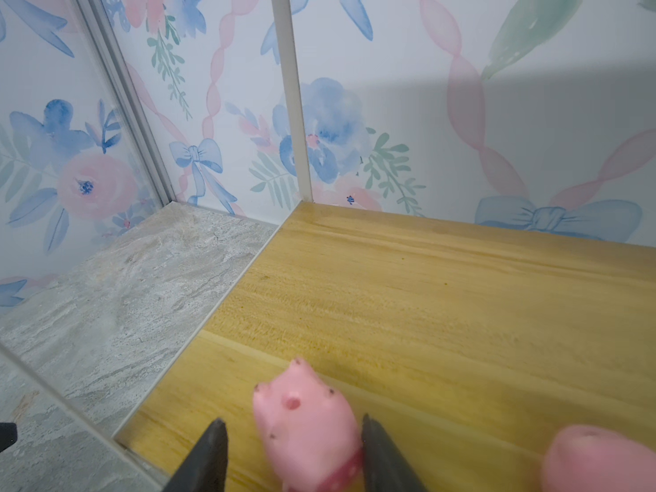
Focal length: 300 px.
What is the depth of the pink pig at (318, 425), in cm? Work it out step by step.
Real size ≈ 2.6 cm
Opposite edges: (265, 449), (352, 410)
Size in the image = √((352 - 265)² + (449 - 410)²) = 95 px
Depth = focal length · real size / size in the image = 300 · 2.6 / 95 = 8.2 cm
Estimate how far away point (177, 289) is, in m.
0.449
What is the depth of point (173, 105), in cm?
55.0
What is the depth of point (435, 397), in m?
0.124
